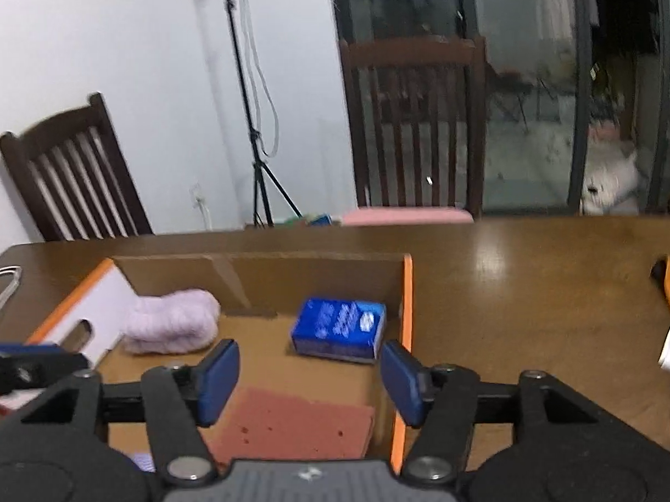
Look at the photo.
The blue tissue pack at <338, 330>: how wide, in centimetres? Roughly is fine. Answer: About 8 cm.
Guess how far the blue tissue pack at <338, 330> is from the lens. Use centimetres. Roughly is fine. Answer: About 34 cm.
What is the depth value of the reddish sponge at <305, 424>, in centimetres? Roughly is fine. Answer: About 25 cm.
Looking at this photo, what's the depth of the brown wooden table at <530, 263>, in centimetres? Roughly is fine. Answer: About 41 cm.
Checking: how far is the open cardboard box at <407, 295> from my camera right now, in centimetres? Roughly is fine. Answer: About 29 cm.
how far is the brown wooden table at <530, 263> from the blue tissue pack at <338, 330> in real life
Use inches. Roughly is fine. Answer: About 9 in.
